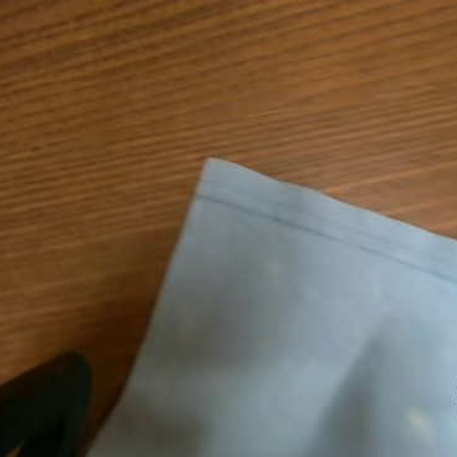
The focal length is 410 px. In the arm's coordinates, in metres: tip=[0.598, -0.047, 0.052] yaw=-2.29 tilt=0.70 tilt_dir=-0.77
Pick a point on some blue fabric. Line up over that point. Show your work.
Blue fabric: at (333, 310)
Going straight down, the gripper lands at: (270, 360)
Offset right in the picture ~ 0.022 m
Offset up in the picture ~ 0.017 m
Picture right, in the arm's axes = (cos(yaw), sin(yaw)) = (cos(-2.29), sin(-2.29)) = (-0.659, -0.752)
Picture up, in the arm's axes = (-sin(yaw), cos(yaw)) = (0.752, -0.659)
Move = offset right * picture right + offset up * picture up = 0.022 * (-0.659, -0.752) + 0.017 * (0.752, -0.659) = (-0.002, -0.028) m
Target = tip + move = (0.598, -0.047) + (-0.002, -0.028) = (0.596, -0.075) m
Length of the move = sqrt((-0.002)**2 + (-0.028)**2) = 0.028 m
Lined up before moving (within 0.02 m)? 0.028 >= 0.02, so no
